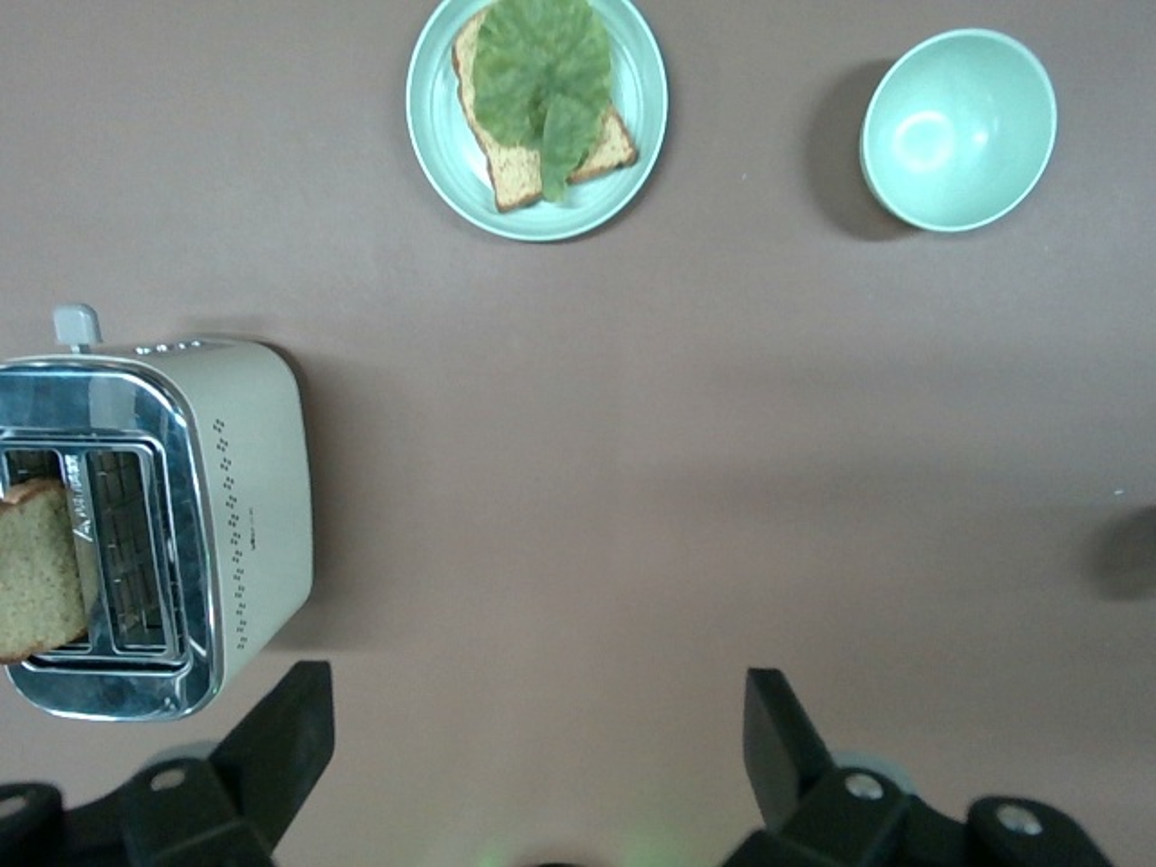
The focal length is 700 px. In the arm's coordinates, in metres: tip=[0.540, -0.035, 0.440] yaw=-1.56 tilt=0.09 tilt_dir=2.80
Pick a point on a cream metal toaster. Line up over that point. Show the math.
Cream metal toaster: at (154, 524)
Spot straight below the gripper: (588, 422)
Gap right in the image ≈ -0.277 m
Gap up in the image ≈ -0.035 m
Image right, in the arm's axes = (cos(yaw), sin(yaw)) = (cos(-1.56), sin(-1.56)) = (0.011, -1.000)
Image up, in the arm's axes = (-sin(yaw), cos(yaw)) = (1.000, 0.011)
Move = gap right * image right + gap up * image up = -0.277 * (0.011, -1.000) + (-0.035) * (1.000, 0.011) = (-0.038, 0.277) m
Goal = tip + move = (0.540, -0.035) + (-0.038, 0.277) = (0.502, 0.242) m
Distance to move = sqrt((-0.038)^2 + 0.277^2) = 0.280 m
Lined up to begin with (within 0.02 m)? 0.280 >= 0.02, so no
